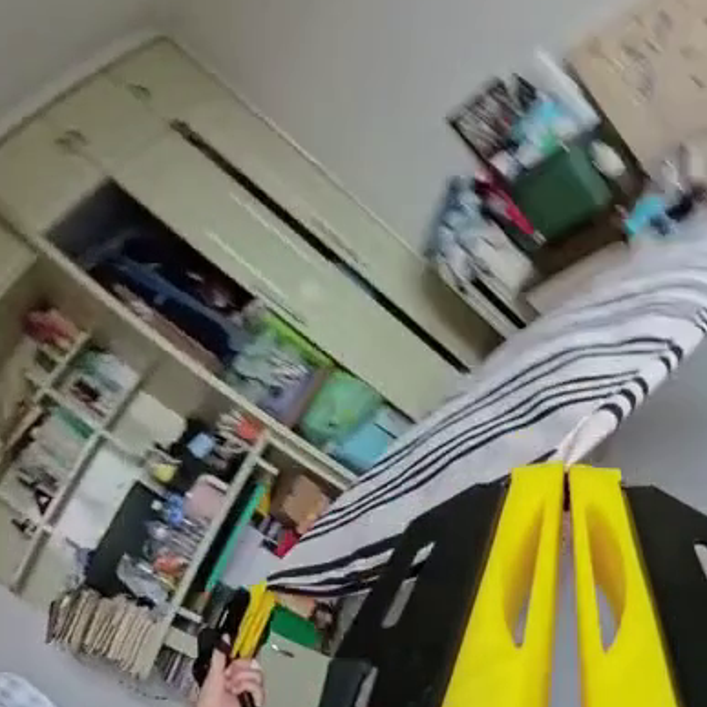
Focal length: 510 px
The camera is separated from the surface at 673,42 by 136 cm.
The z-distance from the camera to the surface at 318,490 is 227 cm.
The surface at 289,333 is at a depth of 239 cm.
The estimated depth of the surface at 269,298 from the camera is 237 cm.
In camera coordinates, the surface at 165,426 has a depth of 259 cm.
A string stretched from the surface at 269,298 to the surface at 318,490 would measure 86 cm.
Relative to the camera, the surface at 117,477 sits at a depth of 236 cm.
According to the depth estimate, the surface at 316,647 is 206 cm from the camera.
